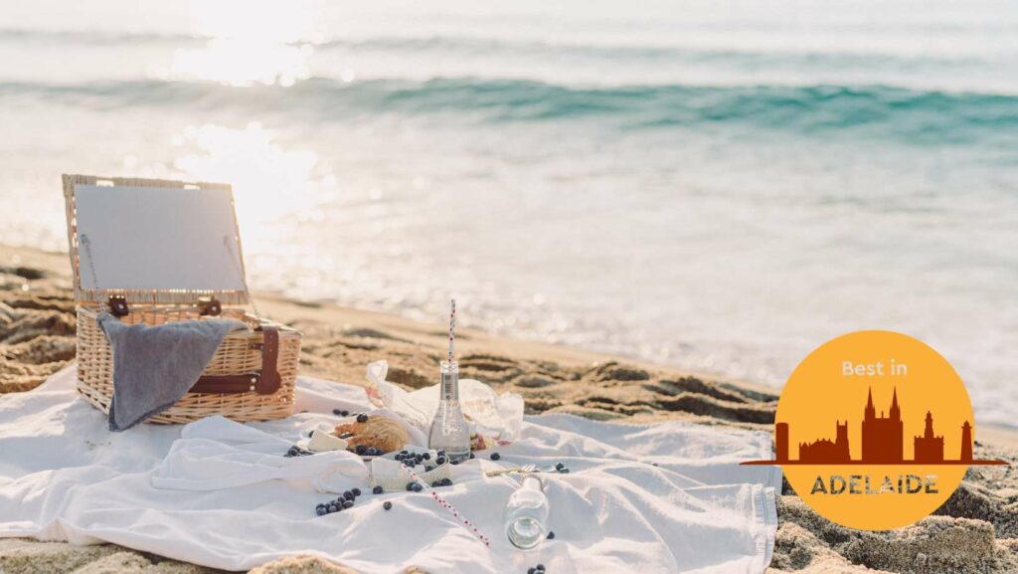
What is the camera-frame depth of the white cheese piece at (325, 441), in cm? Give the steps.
Opposite edges: (306, 444), (348, 444)
Physical span across the line of sight ≈ 13.9 cm
Span in the image = 348 - 306 = 42 px
Focal length ≈ 980 px
Distance = focal length * physical span / span in the image = 980 * 13.9 / 42 = 324.3 cm
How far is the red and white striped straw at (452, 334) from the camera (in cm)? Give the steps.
Opposite edges: (453, 299), (451, 362)
Physical span across the line of sight ≈ 20.3 cm
Span in the image = sqrt((453 - 451)^2 + (362 - 299)^2) = 63 px
Distance = focal length * physical span / span in the image = 980 * 20.3 / 63 = 315.8 cm
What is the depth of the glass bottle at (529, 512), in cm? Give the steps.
Opposite edges: (529, 474), (527, 549)
Physical span across the line of sight ≈ 20.9 cm
Span in the image = sqrt((529 - 527)^2 + (549 - 474)^2) = 75 px
Distance = focal length * physical span / span in the image = 980 * 20.9 / 75 = 273.1 cm
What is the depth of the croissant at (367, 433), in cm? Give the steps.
Opposite edges: (334, 430), (410, 435)
Physical span across the line of sight ≈ 26.3 cm
Span in the image = sqrt((410 - 334)^2 + (435 - 430)^2) = 76 px
Distance = focal length * physical span / span in the image = 980 * 26.3 / 76 = 339.1 cm
